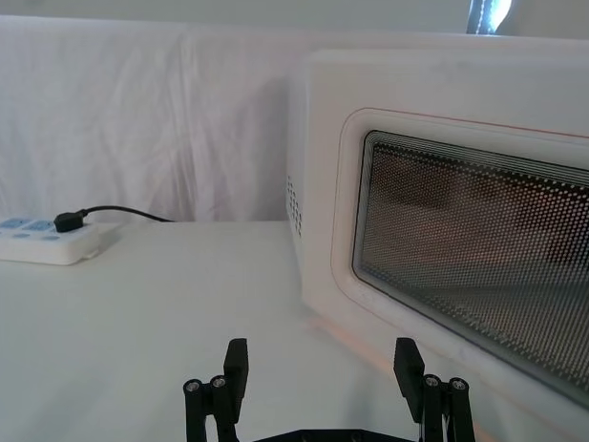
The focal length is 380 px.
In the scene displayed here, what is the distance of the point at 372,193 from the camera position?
27.2 centimetres

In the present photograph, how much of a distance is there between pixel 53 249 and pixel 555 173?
0.524 m

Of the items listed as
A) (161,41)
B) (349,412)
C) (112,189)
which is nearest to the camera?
(349,412)

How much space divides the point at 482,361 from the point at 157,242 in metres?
0.460

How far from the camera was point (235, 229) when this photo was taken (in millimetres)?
603

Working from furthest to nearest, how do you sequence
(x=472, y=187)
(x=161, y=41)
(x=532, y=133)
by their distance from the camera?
(x=161, y=41) → (x=472, y=187) → (x=532, y=133)

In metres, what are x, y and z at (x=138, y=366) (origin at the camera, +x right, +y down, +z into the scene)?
(-0.131, 0.122, 0.319)

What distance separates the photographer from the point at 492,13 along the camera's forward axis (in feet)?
2.718

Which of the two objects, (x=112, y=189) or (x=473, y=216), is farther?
(x=112, y=189)

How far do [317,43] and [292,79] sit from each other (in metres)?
0.077

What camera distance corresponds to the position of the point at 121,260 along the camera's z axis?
50.1cm

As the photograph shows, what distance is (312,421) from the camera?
26.9 cm

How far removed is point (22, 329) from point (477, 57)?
1.424 ft

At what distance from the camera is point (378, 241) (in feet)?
0.907

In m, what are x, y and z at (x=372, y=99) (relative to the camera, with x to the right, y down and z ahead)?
(0.051, -0.080, 0.247)

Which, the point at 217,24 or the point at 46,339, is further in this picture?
the point at 217,24

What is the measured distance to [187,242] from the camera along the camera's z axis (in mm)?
553

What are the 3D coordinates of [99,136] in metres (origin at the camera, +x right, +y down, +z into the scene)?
(-0.320, -0.138, 0.622)

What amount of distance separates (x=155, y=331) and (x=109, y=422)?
0.103 metres

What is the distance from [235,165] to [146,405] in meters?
0.444

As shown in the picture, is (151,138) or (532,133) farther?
(151,138)

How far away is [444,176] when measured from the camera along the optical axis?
0.216 meters

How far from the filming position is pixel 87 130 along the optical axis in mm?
617
